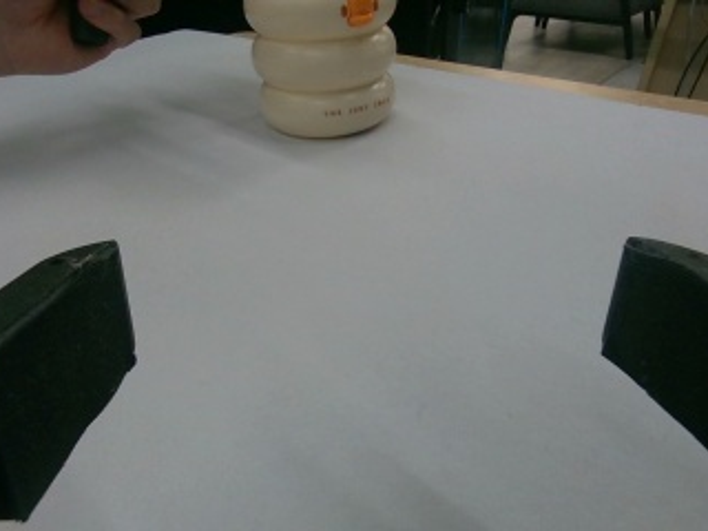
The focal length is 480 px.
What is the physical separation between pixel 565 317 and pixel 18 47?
0.36 m

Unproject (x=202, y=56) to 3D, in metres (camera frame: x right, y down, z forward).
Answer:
(-0.182, -0.250, 0.565)

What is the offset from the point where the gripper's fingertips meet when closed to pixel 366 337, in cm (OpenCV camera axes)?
(0.1, 1.9, 7.4)

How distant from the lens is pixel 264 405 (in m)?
0.16

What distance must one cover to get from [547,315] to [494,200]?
0.298ft

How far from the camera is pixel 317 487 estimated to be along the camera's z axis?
139 millimetres

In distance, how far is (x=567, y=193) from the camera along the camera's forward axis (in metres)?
0.27

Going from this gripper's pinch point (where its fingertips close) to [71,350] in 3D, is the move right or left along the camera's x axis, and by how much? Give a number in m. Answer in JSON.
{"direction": "left", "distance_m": 0.046}

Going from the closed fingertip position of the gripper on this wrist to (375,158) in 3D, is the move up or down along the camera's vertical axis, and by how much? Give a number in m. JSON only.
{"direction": "up", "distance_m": 0.079}

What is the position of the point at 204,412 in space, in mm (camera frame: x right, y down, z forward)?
(-51, 50, 160)

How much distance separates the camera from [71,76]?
1.675 ft

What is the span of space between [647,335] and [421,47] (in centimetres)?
162.0

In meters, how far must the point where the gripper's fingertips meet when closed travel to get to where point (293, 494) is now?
0.07

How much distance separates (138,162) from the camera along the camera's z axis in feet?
1.08

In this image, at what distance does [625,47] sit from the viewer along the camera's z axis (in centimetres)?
300.0

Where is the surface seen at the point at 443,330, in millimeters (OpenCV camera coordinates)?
(35, 25, 188)

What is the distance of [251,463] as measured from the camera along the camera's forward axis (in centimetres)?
14.5

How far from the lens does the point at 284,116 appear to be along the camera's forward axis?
13.20 inches

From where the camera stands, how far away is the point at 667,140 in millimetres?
316

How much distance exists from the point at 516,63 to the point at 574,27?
1.05m

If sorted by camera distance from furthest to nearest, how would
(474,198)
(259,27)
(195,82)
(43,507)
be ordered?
(195,82) → (259,27) → (474,198) → (43,507)

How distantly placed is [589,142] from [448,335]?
0.21m

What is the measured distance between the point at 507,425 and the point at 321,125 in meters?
0.24

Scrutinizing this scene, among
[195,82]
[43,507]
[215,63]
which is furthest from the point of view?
[215,63]

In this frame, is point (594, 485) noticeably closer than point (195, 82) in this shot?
Yes

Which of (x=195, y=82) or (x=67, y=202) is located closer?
(x=67, y=202)

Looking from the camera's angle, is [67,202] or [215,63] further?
[215,63]
